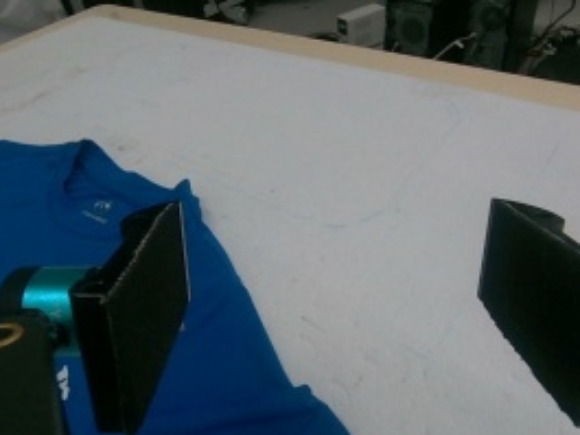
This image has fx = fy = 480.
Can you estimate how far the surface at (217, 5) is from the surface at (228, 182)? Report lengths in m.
I get 2.275 meters.

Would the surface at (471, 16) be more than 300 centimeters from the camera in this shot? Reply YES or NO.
NO

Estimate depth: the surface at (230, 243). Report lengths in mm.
It's about 296 millimeters away.

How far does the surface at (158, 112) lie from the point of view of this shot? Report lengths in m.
It's about 0.443 meters away.

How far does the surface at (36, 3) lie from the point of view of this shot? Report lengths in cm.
About 176.9 centimeters.

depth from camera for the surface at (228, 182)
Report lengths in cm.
I'd say 34.6 centimeters.

